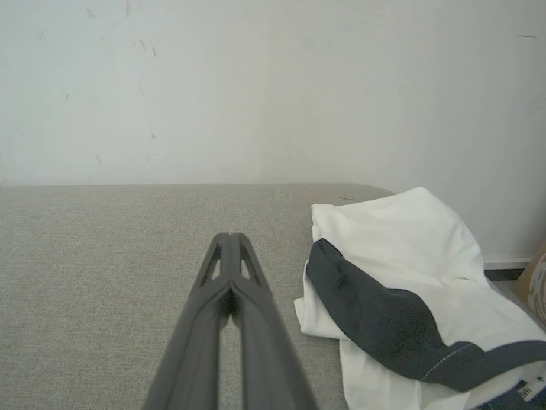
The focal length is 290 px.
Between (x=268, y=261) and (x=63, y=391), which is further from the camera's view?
(x=268, y=261)

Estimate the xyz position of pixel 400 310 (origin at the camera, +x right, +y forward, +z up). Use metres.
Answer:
(0.084, 0.205, -0.071)

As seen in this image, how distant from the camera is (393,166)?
0.645m

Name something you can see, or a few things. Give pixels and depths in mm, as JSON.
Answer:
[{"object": "garment", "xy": [399, 276], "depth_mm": 259}]

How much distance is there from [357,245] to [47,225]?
353 mm

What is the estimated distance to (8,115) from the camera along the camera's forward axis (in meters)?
0.498

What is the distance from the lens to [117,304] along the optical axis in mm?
232

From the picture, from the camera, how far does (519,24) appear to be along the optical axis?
0.518 m

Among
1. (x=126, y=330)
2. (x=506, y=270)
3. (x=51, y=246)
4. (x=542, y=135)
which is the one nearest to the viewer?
(x=126, y=330)

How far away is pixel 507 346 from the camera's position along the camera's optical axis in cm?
18.8

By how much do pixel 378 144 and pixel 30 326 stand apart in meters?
0.615

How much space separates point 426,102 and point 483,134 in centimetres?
14.7

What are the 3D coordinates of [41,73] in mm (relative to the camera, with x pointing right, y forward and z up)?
(-420, 466, 241)

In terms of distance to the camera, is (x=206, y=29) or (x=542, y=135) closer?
(x=206, y=29)

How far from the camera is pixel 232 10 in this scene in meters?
0.456

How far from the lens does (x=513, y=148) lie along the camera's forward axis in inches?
25.47

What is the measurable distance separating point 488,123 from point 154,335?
0.696 meters

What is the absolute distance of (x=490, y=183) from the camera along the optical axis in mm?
689
